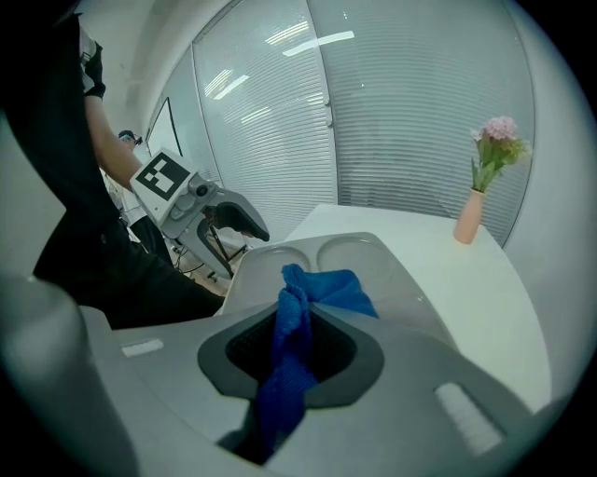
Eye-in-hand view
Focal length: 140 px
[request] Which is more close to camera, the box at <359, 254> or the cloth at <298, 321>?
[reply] The cloth
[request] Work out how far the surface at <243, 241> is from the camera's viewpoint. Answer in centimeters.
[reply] About 161.7 cm
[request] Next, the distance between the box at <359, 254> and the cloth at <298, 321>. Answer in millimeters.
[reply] About 119 mm
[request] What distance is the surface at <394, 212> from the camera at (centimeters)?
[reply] About 39.8 cm
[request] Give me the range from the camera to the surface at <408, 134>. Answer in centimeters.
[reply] About 43.8 cm
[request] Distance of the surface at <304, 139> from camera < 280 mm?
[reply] Nope
